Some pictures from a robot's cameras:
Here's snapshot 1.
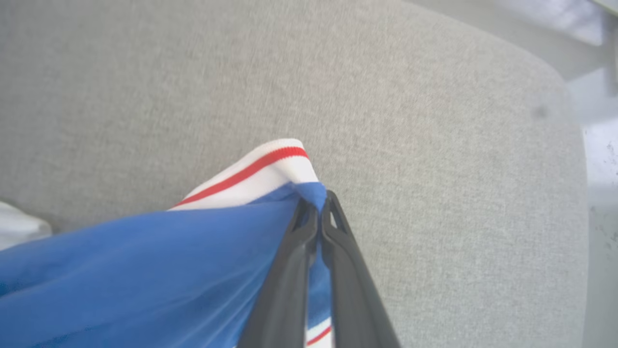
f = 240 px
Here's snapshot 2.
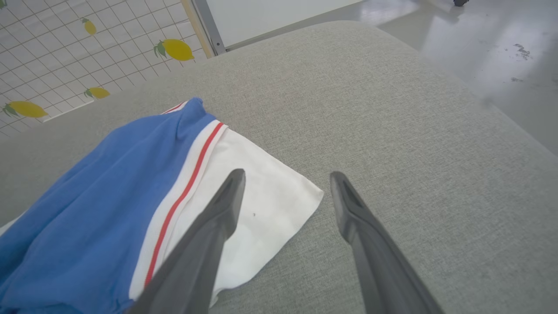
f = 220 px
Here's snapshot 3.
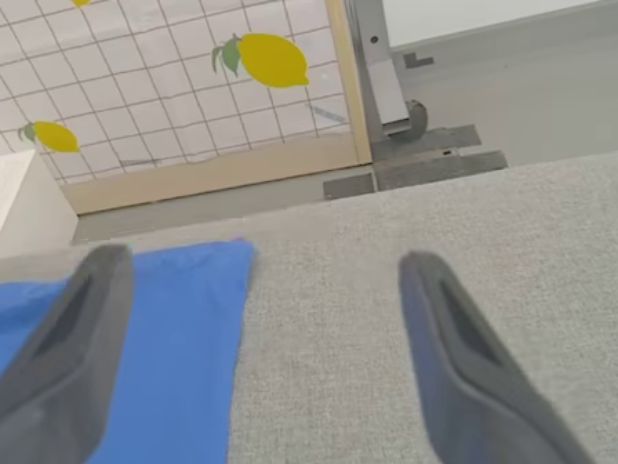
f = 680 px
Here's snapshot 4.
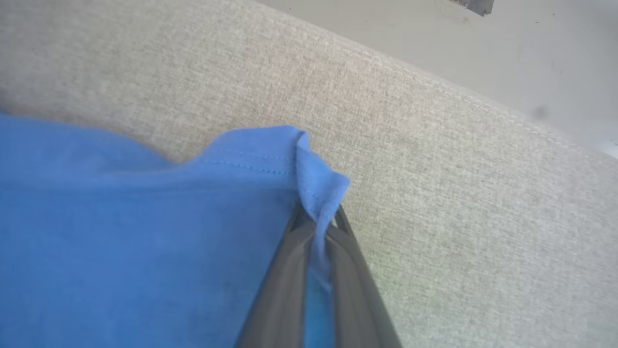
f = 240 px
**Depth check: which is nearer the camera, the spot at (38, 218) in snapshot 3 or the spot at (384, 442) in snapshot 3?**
the spot at (384, 442) in snapshot 3

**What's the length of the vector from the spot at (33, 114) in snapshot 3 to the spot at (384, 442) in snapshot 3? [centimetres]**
77.5 centimetres

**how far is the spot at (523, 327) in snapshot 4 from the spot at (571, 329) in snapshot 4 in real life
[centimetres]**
3.6 centimetres

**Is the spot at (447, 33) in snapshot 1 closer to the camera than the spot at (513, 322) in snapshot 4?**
no

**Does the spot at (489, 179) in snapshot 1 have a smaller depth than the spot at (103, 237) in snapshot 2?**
no

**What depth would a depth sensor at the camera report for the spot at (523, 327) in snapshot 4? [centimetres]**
13.7 centimetres

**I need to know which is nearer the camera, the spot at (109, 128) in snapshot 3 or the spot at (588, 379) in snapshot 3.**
the spot at (588, 379) in snapshot 3

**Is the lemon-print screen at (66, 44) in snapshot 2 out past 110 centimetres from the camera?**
no

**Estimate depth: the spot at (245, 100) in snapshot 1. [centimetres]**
16.7 centimetres

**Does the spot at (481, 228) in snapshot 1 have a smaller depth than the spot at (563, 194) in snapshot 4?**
no

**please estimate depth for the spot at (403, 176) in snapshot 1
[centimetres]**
18.2 centimetres

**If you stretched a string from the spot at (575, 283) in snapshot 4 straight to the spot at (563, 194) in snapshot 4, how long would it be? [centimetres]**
5.7 centimetres

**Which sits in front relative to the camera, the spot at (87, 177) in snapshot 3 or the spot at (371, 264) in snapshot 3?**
the spot at (371, 264) in snapshot 3

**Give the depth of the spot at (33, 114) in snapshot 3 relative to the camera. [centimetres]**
90.9 centimetres

